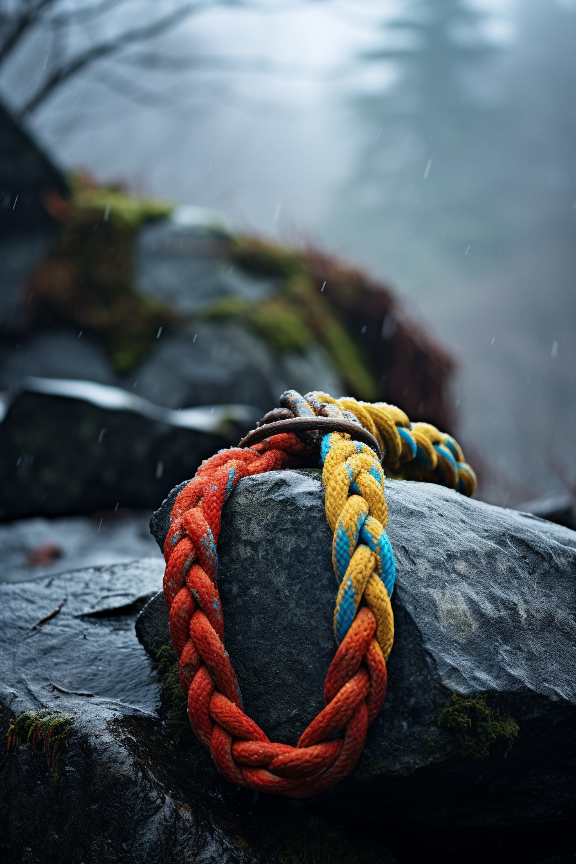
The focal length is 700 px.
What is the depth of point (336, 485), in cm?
67.1
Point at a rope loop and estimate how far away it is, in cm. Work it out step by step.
Location: (350, 570)
Endpoints: (243, 785), (353, 401)
Size in pixels = sqrt((353 - 243)**2 + (785 - 401)**2) = 399 px
Physical size ~ 36.0 cm
Distance from the camera = focal length * physical size / size in pixels = 700 * 36.0 / 399 = 63.2 cm
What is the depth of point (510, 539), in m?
0.76
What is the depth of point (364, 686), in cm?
58.8
